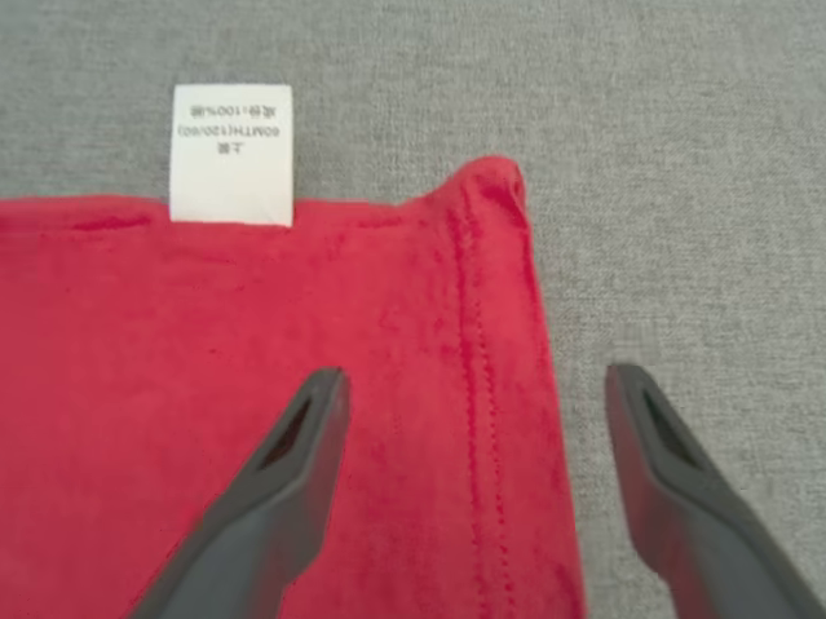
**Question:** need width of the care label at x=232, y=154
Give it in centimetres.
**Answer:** approximately 2.7 centimetres

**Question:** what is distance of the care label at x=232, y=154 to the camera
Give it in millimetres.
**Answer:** approximately 141 millimetres

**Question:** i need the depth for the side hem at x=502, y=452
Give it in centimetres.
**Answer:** approximately 12.9 centimetres

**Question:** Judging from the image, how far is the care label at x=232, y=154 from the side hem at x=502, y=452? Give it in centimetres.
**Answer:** approximately 8.8 centimetres

